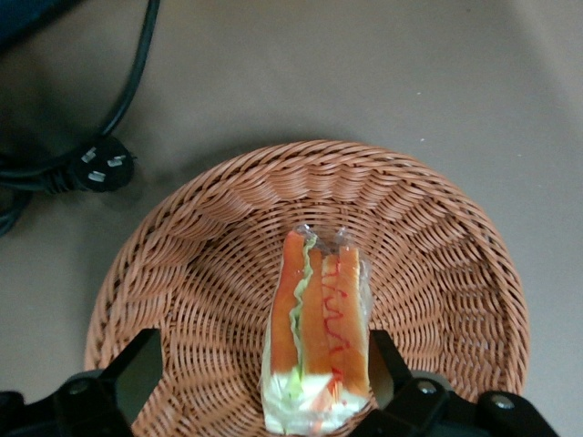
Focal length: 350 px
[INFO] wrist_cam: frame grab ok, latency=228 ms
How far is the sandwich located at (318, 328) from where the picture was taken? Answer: 6.9 inches
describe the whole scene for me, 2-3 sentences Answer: A wicker basket sits on a plain grey-beige surface with a plastic-wrapped hot dog or sandwich inside, showing red sauce and some green filling. Two black gripper fingers come in from the bottom edge, on either side of the food. A black cable with a plug lies at the upper left.
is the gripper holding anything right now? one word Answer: No
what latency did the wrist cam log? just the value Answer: 228 ms
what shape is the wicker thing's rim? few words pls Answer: Round, roughly circular
